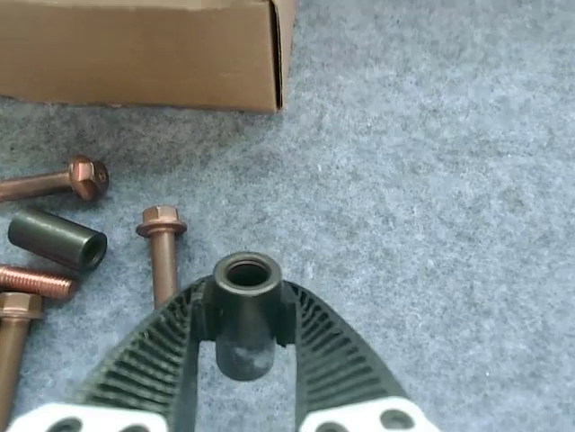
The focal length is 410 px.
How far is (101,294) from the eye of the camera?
0.168 m

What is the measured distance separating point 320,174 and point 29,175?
13.6cm

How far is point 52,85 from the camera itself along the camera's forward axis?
18.9cm

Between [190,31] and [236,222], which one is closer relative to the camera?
[190,31]

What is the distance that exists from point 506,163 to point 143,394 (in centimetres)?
17.4

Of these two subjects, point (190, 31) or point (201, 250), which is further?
point (201, 250)

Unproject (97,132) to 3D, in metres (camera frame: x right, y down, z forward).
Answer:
(-0.089, -0.038, 0.199)

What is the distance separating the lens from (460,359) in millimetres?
154

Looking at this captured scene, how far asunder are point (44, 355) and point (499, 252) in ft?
0.614

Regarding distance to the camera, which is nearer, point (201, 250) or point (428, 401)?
point (428, 401)

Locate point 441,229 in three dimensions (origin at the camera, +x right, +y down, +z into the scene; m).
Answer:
(0.068, 0.008, 0.173)

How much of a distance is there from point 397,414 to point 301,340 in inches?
1.12

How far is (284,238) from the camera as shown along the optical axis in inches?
6.84

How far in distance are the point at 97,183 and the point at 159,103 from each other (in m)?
0.049

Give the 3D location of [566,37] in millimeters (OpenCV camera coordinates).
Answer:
(148, -90, 210)

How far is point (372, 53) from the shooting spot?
211 mm

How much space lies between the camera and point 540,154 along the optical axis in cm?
18.5

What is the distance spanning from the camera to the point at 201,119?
19.9 cm

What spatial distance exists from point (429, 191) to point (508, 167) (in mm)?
38

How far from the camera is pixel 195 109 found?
201mm

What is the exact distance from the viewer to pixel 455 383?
15.1cm
